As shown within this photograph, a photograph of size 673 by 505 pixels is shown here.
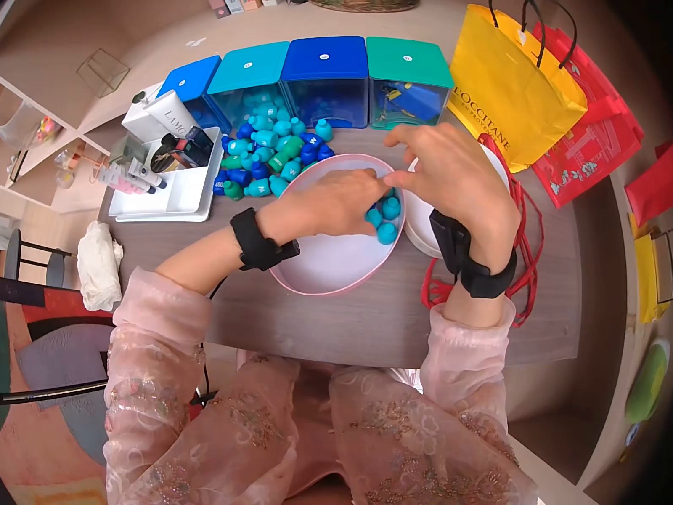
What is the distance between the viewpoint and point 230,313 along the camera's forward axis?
365mm

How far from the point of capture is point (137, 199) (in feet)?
1.327

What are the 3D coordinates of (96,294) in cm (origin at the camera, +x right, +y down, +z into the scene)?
(-45.0, 7.7, 32.8)

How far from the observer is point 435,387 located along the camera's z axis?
9.72 inches

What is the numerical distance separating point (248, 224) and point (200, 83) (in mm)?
311

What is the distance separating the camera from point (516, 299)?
334mm

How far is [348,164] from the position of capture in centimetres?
33.4

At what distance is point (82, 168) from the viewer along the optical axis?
1079 mm

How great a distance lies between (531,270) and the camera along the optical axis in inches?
12.77

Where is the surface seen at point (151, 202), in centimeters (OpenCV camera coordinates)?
(-35.4, -10.3, 40.3)

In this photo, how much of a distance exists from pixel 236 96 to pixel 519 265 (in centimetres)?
58.7

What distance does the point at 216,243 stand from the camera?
21.6 centimetres

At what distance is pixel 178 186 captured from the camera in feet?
1.300

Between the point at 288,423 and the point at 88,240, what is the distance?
0.518 metres

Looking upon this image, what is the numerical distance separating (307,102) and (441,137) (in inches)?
13.16

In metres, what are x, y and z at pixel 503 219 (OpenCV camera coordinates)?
(0.116, -0.023, 0.150)

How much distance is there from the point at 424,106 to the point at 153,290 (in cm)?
42.4
